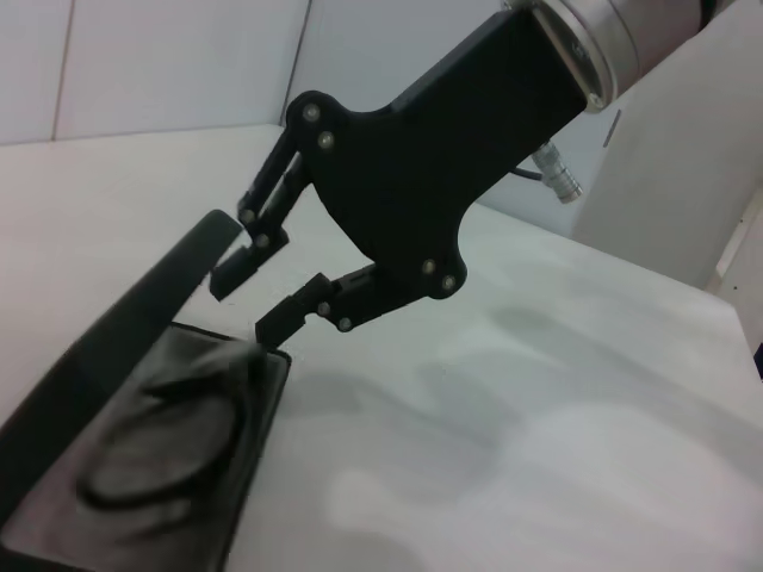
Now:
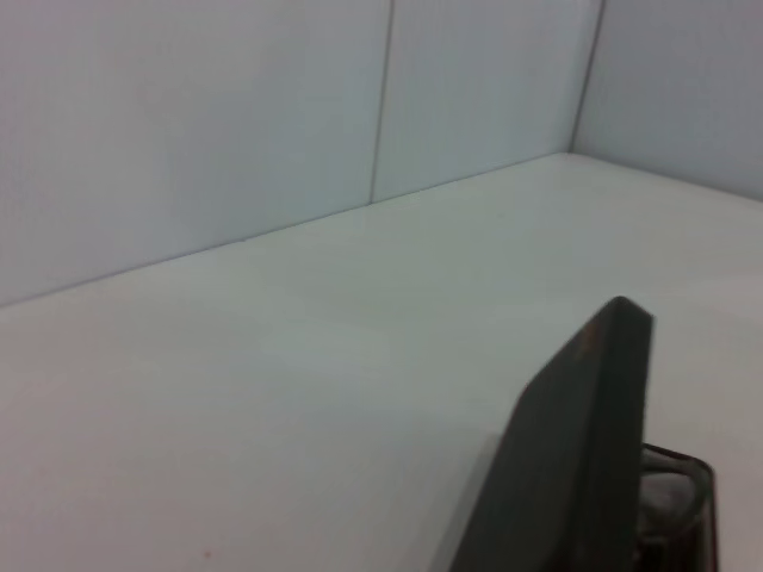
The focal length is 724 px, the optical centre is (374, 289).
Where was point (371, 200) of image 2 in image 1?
[53, 137]
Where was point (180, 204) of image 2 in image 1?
out of view
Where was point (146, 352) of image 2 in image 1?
out of view
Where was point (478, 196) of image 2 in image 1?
[173, 148]
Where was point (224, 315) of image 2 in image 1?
out of view
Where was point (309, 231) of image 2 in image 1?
out of view
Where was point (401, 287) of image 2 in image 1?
[64, 216]
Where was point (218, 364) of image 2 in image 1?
out of view
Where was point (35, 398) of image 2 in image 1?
out of view
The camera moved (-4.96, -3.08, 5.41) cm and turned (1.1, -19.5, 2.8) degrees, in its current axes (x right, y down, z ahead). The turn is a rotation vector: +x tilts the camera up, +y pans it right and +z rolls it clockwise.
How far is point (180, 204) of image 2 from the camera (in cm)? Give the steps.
In image 1: out of view, so can't triangulate
Depth by eye ≈ 43.9 cm
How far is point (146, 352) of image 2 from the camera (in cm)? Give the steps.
In image 1: out of view, so can't triangulate
Depth by eye ≈ 35.4 cm
